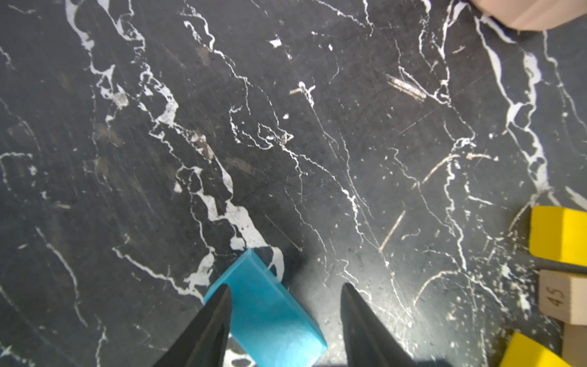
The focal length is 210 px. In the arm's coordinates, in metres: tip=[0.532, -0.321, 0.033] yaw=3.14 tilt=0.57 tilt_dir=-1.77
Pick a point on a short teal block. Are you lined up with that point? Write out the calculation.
Short teal block: at (270, 317)
Spot straight below the gripper: (285, 288)
Gap right in the image ≈ -0.008 m
Gap up in the image ≈ -0.011 m
Image right, in the arm's axes = (cos(yaw), sin(yaw)) = (cos(3.14), sin(3.14)) = (-1.000, 0.002)
Image up, in the arm's axes = (-sin(yaw), cos(yaw)) = (-0.002, -1.000)
Move = gap right × image right + gap up × image up = -0.008 × (-1.000, 0.002) + (-0.011) × (-0.002, -1.000) = (0.008, 0.011) m
New position = tip + move = (0.532, -0.321) + (0.008, 0.011) = (0.540, -0.310) m
Distance to move = √(0.008² + 0.011²) = 0.014 m
Lined up (within 0.02 m)? 0.014 < 0.02, so yes
